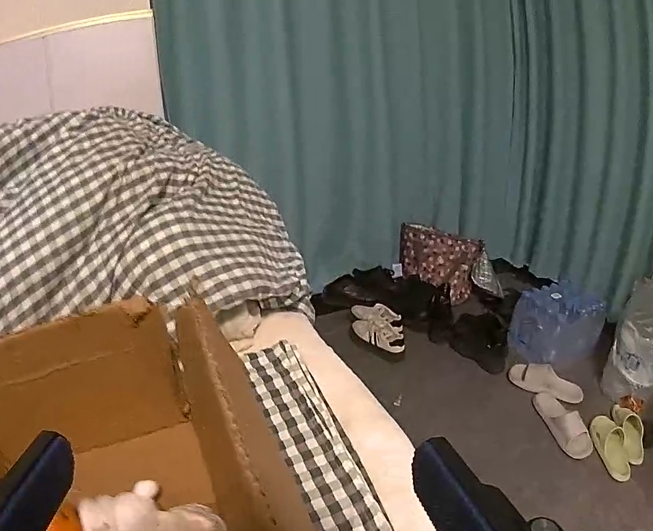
1. Does the spot at (23, 47) lie beyond 0.4 m of the camera?
A: No
B: Yes
B: Yes
2. Of the spot at (382, 352) and the spot at (174, 494), which lies nearer to the camera?
A: the spot at (174, 494)
B: the spot at (382, 352)
A: the spot at (174, 494)
3. From the camera's point of view, which is nearer: the spot at (386, 72) or the spot at (507, 138)?
A: the spot at (386, 72)
B: the spot at (507, 138)
A: the spot at (386, 72)
